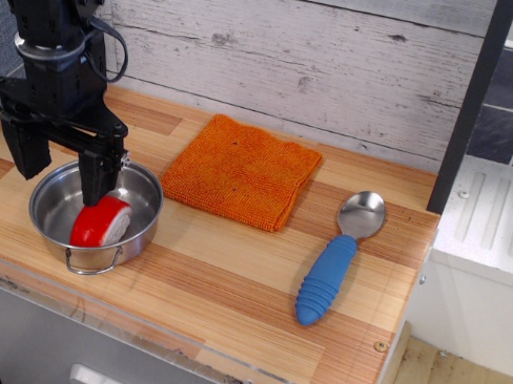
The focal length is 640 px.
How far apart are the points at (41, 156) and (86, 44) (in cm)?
10.4
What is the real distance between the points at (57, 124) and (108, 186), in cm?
5.4
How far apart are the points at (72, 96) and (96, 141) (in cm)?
3.0
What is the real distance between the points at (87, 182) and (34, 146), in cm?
5.8
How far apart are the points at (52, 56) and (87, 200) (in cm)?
10.5
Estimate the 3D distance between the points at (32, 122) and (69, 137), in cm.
3.1
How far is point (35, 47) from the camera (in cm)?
35.8
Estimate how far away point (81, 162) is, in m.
0.399
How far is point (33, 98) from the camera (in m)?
0.391
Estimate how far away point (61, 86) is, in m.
0.372
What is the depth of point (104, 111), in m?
0.395
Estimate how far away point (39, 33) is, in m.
0.353
